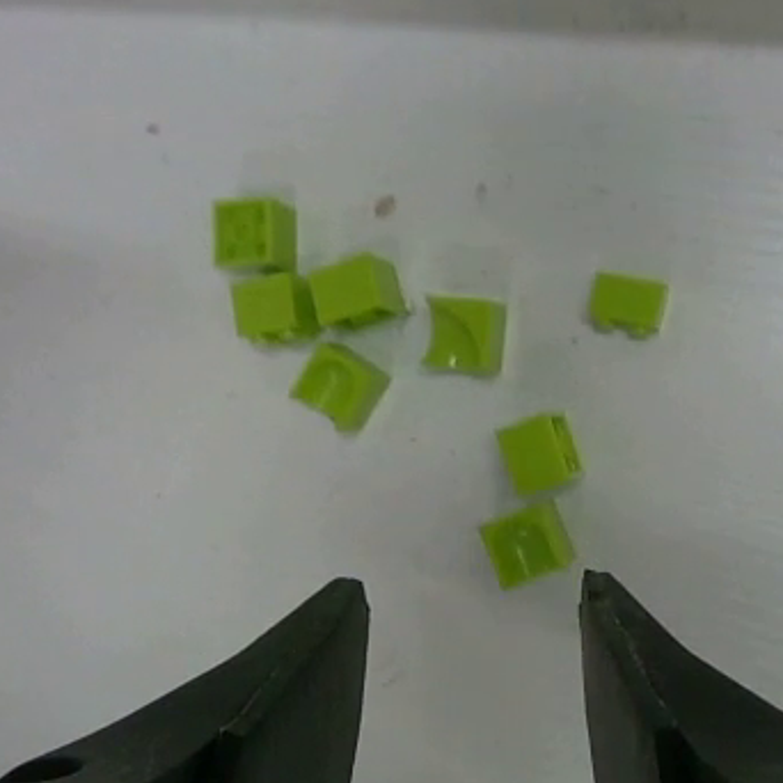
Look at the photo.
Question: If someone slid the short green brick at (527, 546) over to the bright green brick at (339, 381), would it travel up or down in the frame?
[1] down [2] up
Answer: [2]

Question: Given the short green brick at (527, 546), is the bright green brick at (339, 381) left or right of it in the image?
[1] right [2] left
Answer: [2]

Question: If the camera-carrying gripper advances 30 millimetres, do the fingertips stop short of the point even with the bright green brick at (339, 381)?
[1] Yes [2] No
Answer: [1]

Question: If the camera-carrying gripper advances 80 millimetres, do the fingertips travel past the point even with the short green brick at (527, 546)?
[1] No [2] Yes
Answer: [2]

